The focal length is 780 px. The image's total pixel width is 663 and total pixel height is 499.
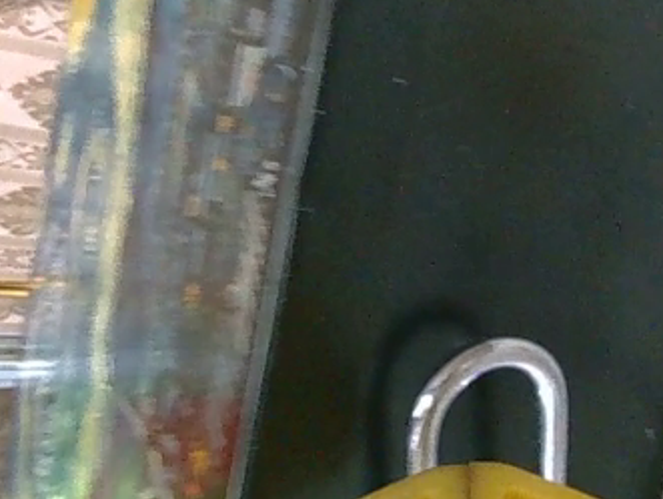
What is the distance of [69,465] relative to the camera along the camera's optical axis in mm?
178

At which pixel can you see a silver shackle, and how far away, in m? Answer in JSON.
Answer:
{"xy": [493, 401], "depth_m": 0.118}

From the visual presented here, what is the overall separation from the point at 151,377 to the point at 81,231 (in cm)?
6.8

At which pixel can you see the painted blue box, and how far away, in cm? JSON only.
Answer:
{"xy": [513, 111], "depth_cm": 10.4}

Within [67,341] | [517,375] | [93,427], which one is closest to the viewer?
[517,375]

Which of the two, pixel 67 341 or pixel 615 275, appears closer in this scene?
pixel 615 275

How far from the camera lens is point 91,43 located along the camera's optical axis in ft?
0.653

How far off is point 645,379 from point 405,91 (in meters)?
0.072

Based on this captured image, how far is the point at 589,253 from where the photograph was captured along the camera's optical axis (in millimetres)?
118

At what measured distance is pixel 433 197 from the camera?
0.101 m

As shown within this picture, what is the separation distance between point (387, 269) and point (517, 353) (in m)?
0.027

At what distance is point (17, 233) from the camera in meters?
0.755

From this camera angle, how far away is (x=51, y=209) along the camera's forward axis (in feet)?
0.732

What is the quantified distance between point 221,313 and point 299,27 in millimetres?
39

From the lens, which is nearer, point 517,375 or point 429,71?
point 429,71

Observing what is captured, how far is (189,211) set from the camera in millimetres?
122

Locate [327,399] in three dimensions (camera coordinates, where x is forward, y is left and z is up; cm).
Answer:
(10.0, 0.0, -1.9)

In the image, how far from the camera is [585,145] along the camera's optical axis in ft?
0.367

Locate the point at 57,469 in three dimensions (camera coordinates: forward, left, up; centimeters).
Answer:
(18.8, 6.0, -4.9)
